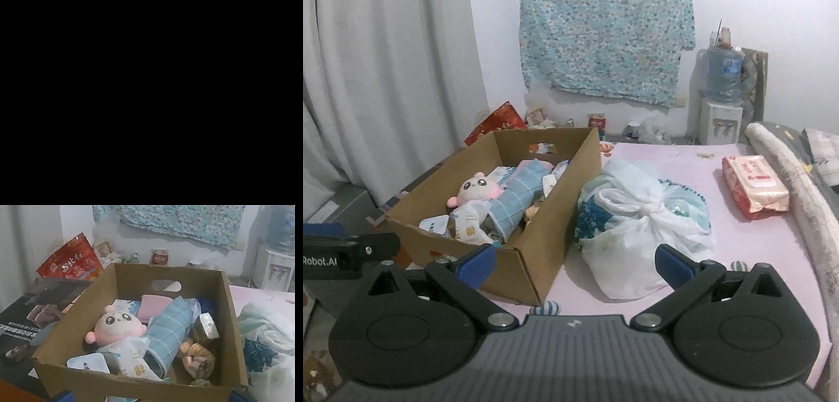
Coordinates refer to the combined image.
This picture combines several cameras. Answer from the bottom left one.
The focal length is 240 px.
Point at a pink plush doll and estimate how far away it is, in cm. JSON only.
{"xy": [116, 327], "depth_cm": 39.9}
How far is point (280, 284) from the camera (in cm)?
173.6
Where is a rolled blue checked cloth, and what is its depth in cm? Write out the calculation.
Pixel: (168, 327)
Opposite edges: (148, 325), (181, 342)
Span in the image = √((181 - 148)² + (342 - 325)²) = 37 px
Actual span ≈ 6.4 cm
Depth = focal length × actual span / span in the image = 240 × 6.4 / 37 = 41.5 cm
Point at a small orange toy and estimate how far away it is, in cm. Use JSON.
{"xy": [197, 360], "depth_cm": 36.7}
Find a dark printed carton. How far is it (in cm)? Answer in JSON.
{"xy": [22, 327], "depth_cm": 56.4}
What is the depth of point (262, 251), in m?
1.737
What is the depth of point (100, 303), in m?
0.487
